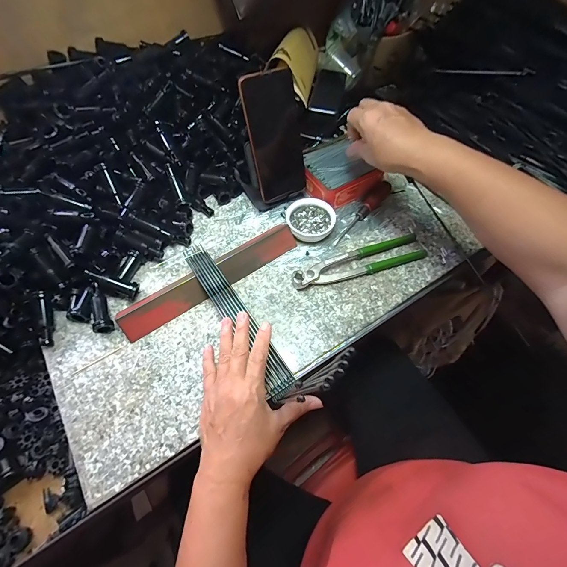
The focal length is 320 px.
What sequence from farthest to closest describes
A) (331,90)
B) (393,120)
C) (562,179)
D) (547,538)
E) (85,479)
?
(331,90) > (562,179) > (393,120) > (85,479) > (547,538)

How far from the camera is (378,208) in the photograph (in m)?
0.518

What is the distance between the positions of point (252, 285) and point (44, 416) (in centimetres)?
28.7

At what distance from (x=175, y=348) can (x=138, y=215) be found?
0.201 metres

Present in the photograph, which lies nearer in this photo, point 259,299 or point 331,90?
point 259,299

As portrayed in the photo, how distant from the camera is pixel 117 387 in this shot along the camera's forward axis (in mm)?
374

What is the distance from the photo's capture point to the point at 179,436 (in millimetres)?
348

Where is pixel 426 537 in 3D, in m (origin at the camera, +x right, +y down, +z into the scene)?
(0.110, 0.195, 0.243)

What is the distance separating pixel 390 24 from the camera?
25.23 inches

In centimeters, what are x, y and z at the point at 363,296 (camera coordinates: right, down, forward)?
(11.0, 1.9, 43.7)

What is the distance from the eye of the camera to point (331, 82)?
1.923ft

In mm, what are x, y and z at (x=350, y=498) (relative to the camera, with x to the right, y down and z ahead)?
(92, 294, 432)

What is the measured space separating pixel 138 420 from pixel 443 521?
31.0 cm

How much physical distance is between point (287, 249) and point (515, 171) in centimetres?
28.3

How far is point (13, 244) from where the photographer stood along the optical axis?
0.394 m

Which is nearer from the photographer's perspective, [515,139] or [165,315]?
[165,315]

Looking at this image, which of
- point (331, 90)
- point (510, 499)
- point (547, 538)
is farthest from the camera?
point (331, 90)

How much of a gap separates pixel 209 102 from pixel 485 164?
0.440 metres

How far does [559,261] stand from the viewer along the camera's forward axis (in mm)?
297

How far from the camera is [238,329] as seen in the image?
36.1 cm

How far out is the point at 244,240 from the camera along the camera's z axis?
48.7 cm

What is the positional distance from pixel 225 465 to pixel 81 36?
0.657 metres

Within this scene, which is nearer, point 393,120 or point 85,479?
point 85,479
